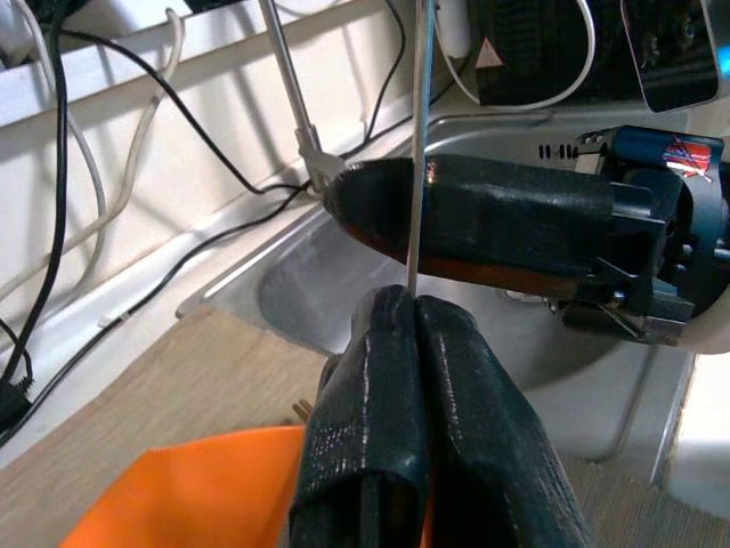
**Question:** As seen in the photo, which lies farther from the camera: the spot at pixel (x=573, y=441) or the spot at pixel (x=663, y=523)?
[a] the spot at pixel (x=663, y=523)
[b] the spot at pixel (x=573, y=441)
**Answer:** b

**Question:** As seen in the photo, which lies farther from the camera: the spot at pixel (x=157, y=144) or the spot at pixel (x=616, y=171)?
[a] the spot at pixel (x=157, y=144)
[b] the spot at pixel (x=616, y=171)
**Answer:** a

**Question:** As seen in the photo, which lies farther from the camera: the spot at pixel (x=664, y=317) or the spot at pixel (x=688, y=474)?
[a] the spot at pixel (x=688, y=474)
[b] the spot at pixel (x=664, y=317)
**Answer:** a

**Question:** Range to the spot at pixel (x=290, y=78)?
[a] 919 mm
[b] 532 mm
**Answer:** b

